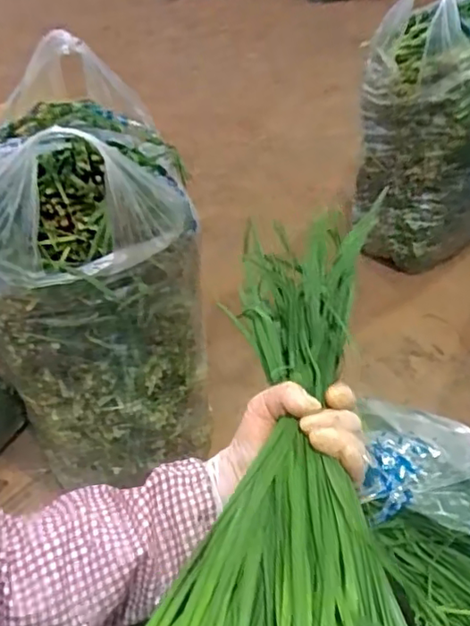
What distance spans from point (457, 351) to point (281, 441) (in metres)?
1.071

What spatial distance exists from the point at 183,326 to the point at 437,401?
25.79 inches

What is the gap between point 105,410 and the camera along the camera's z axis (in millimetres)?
988

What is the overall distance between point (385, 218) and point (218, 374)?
0.583 meters

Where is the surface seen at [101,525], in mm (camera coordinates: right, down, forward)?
(-93, 148, 401)

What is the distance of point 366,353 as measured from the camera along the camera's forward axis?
1412 millimetres

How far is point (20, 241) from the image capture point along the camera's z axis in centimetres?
84.6

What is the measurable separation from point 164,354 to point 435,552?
21.17 inches

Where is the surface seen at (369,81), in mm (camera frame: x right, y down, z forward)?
(309, -515, 1437)

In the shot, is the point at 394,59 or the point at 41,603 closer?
the point at 41,603

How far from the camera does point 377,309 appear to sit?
1619 millimetres

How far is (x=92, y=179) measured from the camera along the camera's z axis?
0.894 meters

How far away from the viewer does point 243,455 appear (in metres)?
0.446

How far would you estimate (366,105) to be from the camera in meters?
1.447

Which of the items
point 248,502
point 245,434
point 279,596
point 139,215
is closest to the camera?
point 279,596

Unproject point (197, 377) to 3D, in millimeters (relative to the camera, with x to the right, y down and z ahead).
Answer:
(-67, 119, 1054)

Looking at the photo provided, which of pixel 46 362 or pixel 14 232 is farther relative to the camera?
pixel 46 362

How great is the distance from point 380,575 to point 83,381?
69.4cm

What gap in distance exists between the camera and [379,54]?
1.412 m

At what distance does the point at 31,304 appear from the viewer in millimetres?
856

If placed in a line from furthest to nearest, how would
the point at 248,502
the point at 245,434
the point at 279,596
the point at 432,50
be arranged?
1. the point at 432,50
2. the point at 245,434
3. the point at 248,502
4. the point at 279,596

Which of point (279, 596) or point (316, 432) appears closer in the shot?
point (279, 596)

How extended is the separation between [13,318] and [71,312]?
0.083 metres
